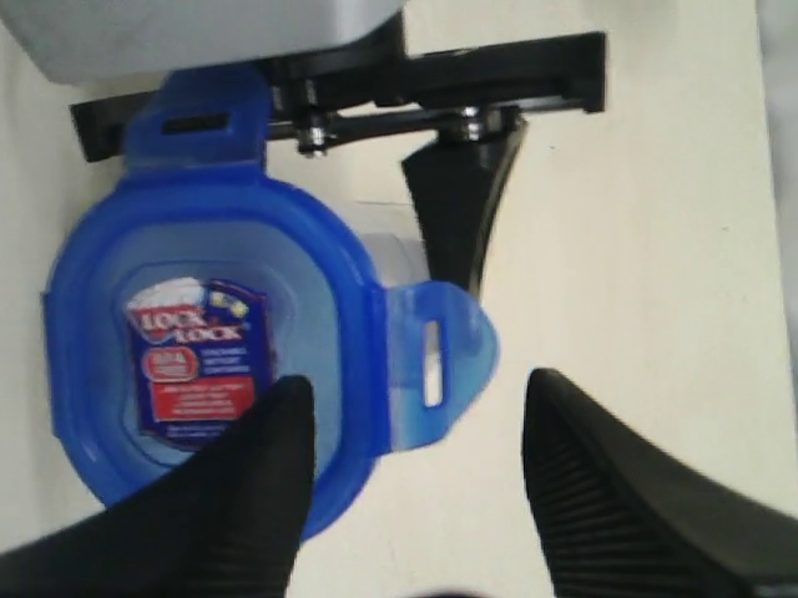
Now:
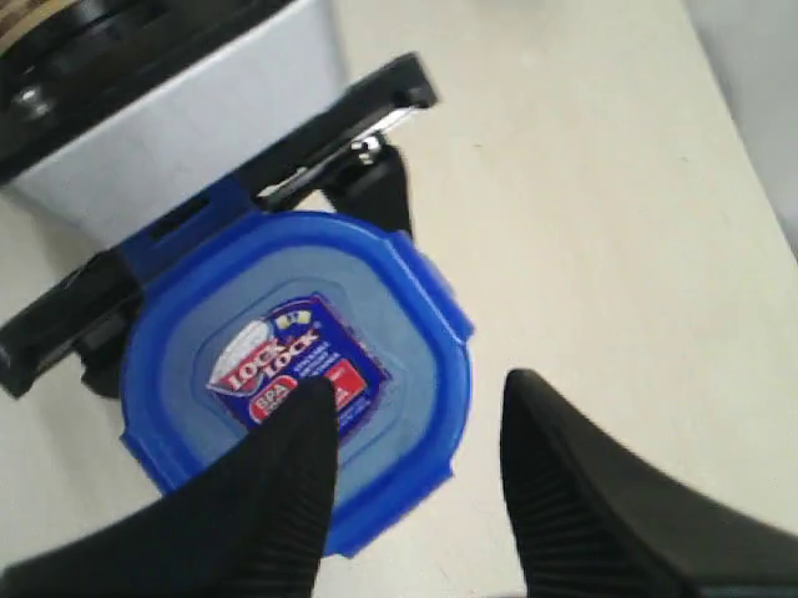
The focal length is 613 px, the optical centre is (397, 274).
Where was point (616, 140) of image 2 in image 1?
[673, 187]
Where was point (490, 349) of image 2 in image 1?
[505, 347]
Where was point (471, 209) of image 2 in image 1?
[528, 205]
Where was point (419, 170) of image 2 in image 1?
hidden
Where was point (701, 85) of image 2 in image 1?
[757, 165]
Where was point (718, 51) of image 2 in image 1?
[782, 139]
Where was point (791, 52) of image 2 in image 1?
out of view
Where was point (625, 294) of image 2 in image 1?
[639, 337]
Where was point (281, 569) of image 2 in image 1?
on the gripper
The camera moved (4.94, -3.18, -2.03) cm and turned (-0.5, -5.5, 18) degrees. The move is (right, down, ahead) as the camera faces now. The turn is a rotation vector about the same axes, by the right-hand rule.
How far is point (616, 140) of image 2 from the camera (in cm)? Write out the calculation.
In image 1: (673, 187)
Lens distortion: small
Corrected for the turn = (673, 187) rotated by (0.5, 5.5, -18) degrees = (703, 83)
Shift in x = 703 - 616 = 87 px
Pixels from centre = 703 - 397 = 306 px
Depth = (focal length * move right - pixels from centre * move ahead) / shift = (613 * 4.94 - 306 * (-2.03)) / 87 = (3028.22 - (-621.18)) / 87 = 3649.4 / 87 = 41.9 cm
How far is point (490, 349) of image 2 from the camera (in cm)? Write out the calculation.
In image 1: (505, 347)
Lens distortion: small
Corrected for the turn = (505, 347) rotated by (0.5, 5.5, -18) degrees = (583, 296)
Shift in x = 583 - 490 = 93 px
Pixels from centre = 583 - 397 = 186 px
Depth = (focal length * move right - pixels from centre * move ahead) / shift = (613 * 4.94 - 186 * (-2.03)) / 93 = (3028.22 - (-377.58)) / 93 = 3405.8 / 93 = 36.6 cm
